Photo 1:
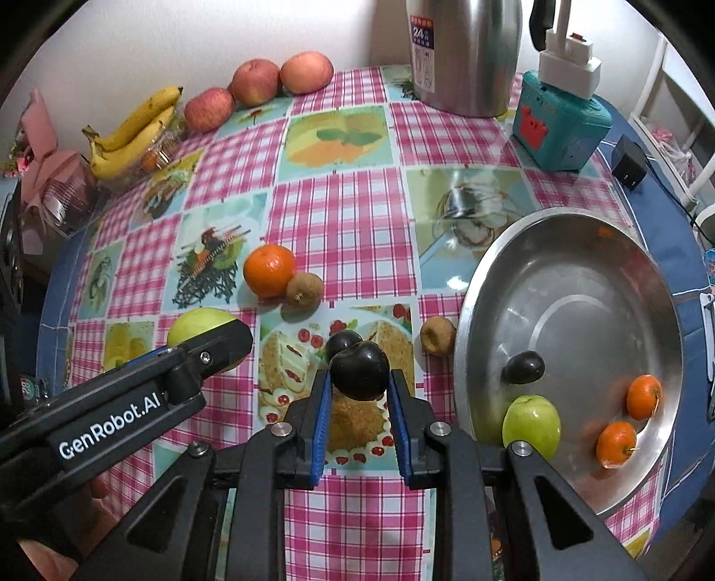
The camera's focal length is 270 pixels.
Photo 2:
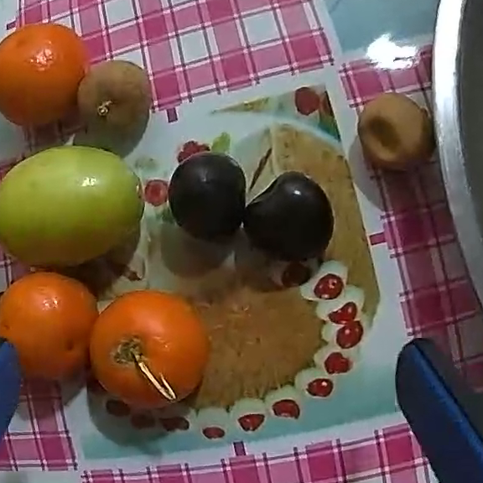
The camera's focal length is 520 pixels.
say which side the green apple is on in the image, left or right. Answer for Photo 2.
left
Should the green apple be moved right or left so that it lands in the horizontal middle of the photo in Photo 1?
left
